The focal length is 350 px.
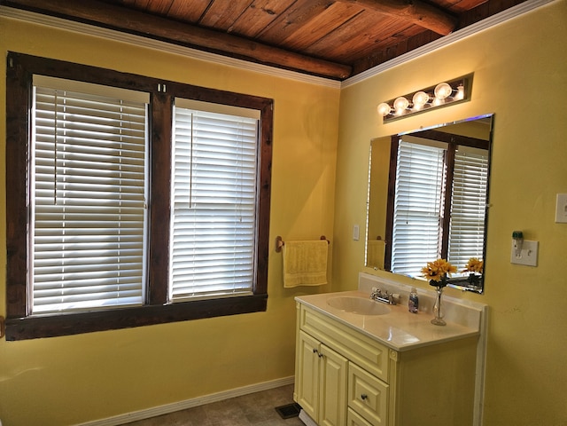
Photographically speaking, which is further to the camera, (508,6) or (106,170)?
(106,170)

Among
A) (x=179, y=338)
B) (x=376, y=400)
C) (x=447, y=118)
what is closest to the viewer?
(x=376, y=400)

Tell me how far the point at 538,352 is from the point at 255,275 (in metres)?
1.71

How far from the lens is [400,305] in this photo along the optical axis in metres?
2.17

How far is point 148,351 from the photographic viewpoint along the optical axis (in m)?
2.26

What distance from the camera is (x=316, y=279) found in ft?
9.00

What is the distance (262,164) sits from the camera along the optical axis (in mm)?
2547

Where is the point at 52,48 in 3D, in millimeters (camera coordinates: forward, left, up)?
(1940, 1292, 920)

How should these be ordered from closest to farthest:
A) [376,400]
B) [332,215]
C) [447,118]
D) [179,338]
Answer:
[376,400] < [447,118] < [179,338] < [332,215]

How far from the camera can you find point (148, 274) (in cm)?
223

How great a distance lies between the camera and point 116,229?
214 cm

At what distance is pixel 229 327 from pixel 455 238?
162cm

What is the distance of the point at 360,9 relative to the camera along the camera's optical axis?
1905 millimetres

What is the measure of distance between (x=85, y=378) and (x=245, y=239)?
4.28 ft

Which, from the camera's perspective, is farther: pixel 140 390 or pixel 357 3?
pixel 140 390

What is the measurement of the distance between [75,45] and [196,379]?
2.23m

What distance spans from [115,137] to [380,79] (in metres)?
1.81

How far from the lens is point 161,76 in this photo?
7.25ft

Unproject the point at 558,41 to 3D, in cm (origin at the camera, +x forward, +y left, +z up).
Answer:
(151, -120, 75)

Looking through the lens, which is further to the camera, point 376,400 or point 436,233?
point 436,233

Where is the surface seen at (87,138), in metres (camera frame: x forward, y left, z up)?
(2.04, 1.15, 0.43)

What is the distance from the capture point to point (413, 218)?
87.3 inches

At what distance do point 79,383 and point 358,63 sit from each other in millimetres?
2872
